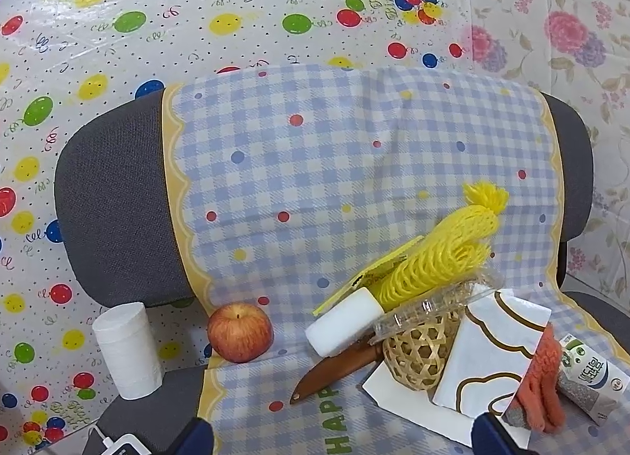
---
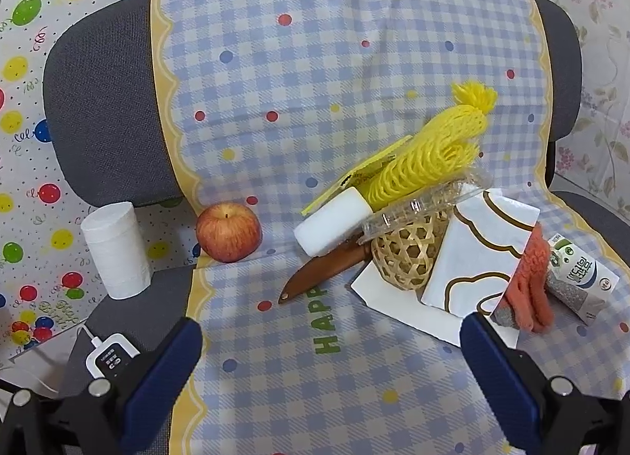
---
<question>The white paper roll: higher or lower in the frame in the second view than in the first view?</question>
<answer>higher</answer>
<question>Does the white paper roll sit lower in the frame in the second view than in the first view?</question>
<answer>no</answer>
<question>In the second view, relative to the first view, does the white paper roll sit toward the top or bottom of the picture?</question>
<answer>top</answer>
